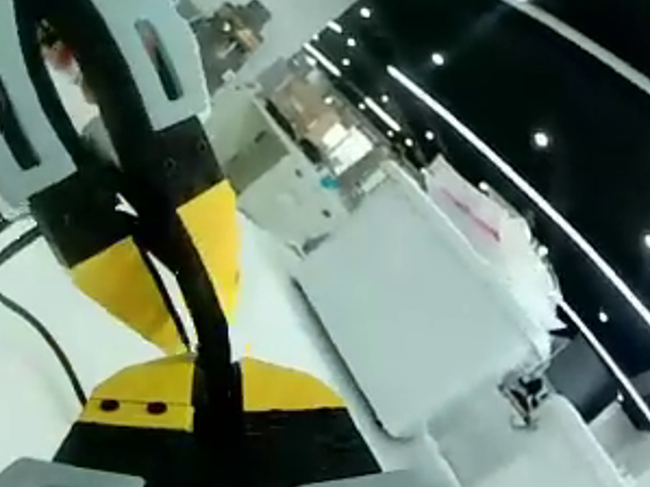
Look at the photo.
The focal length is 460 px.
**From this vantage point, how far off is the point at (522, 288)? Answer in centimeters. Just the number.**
68.5

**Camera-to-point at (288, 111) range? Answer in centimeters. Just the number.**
427.8

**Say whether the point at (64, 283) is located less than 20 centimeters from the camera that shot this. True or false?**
false

